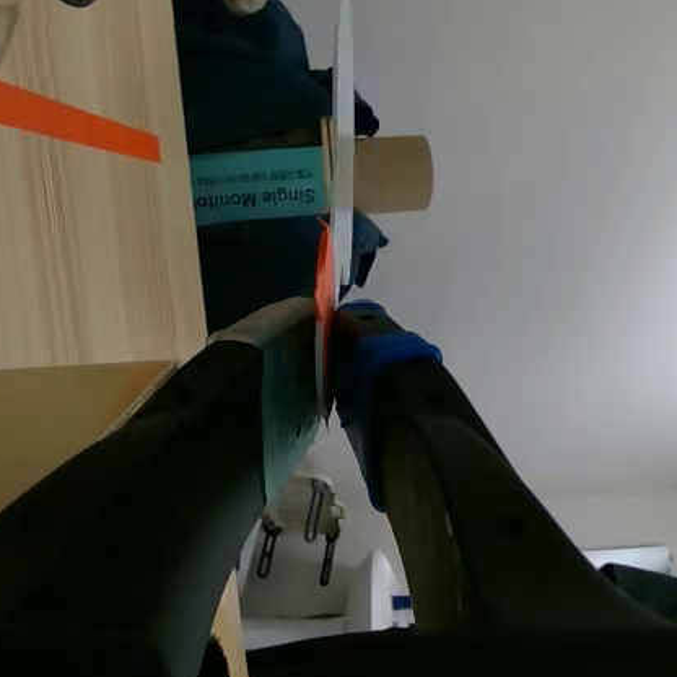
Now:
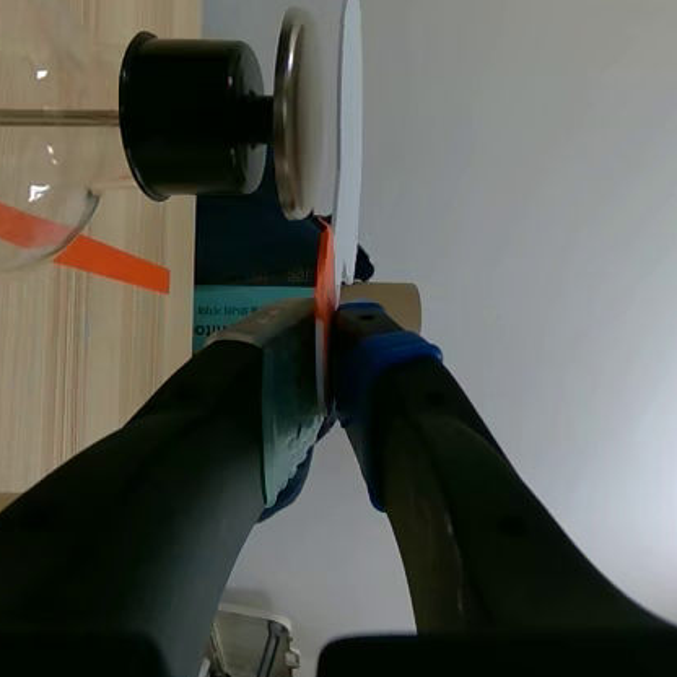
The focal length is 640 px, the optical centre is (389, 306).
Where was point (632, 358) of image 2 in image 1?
[656, 203]
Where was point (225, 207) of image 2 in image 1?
[212, 67]
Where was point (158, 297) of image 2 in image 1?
[149, 166]
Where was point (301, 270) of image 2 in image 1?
[301, 129]
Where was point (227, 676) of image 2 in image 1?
[279, 529]
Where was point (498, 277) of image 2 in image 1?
[514, 126]
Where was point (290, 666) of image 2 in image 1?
[336, 517]
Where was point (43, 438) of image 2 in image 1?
[40, 317]
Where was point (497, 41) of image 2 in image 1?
out of view
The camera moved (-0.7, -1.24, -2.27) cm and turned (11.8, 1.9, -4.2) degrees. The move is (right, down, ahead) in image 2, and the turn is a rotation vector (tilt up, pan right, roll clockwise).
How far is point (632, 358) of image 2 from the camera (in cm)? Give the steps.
In image 1: (656, 203)
Lens distortion: small
Without the rotation = (656, 203) rotated by (-11.8, -1.9, 4.2) degrees = (631, 355)
Disparity in y = 355 - 358 = -3 px, too small to triangulate
Depth by eye ≈ 129.4 cm
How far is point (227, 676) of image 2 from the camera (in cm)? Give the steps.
In image 1: (279, 529)
Lens distortion: small
Without the rotation = (279, 529) rotated by (-11.8, -1.9, 4.2) degrees = (222, 682)
Disparity in y = 682 - 676 = 6 px, too small to triangulate
Depth by eye ≈ 213.8 cm
